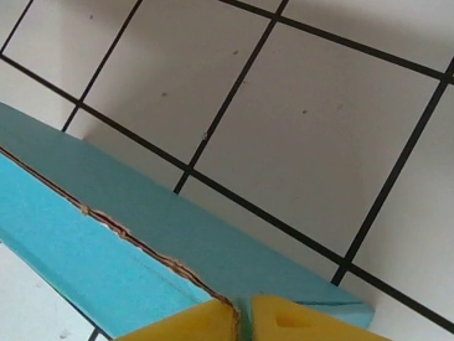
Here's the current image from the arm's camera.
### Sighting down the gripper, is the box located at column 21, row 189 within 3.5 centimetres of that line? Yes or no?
no

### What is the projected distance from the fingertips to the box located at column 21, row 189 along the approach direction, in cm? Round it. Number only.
5

